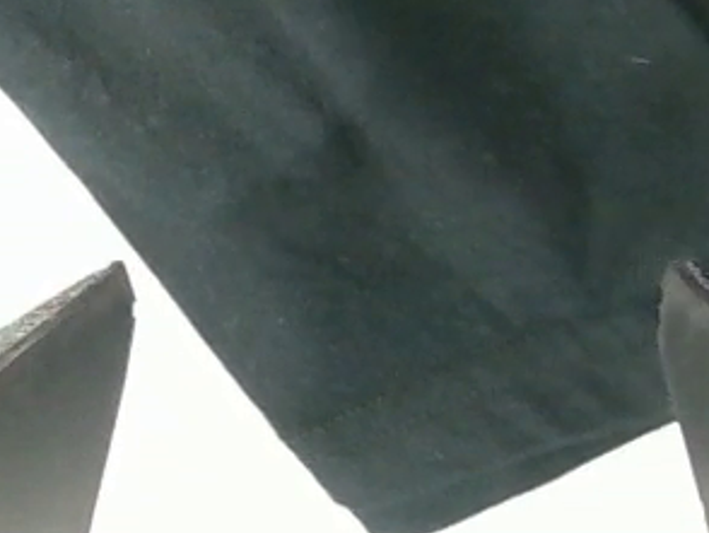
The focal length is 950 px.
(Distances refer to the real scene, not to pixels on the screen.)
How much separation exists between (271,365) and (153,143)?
53 mm

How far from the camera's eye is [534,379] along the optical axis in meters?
0.19

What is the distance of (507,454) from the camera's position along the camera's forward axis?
0.634ft

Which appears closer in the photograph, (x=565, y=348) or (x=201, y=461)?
(x=565, y=348)

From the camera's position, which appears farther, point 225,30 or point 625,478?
point 625,478

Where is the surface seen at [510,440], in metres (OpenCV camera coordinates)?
(0.031, 0.034, 0.192)

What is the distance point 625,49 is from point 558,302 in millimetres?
52

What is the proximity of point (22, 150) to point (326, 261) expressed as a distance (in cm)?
6.5

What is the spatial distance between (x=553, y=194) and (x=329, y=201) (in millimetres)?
41

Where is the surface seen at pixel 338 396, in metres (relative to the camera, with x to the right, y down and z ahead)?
(-0.003, 0.026, 0.198)

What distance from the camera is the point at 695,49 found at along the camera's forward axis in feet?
0.48

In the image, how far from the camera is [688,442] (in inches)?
5.46

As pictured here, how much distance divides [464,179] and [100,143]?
69 millimetres

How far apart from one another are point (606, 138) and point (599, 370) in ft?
0.16

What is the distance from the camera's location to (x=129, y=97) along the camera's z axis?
17.2cm

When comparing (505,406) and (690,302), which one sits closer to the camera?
(690,302)

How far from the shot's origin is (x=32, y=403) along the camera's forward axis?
0.378ft

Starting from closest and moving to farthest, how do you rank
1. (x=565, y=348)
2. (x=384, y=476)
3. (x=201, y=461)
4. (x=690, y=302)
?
1. (x=690, y=302)
2. (x=565, y=348)
3. (x=384, y=476)
4. (x=201, y=461)

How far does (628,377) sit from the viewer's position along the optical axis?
182 millimetres

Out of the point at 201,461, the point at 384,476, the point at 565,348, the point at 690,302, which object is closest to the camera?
the point at 690,302

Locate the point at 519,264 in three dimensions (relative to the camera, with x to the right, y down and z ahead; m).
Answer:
(0.031, -0.001, 0.175)

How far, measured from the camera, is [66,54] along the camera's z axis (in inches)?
6.66

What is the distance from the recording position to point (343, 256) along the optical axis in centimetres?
18.2
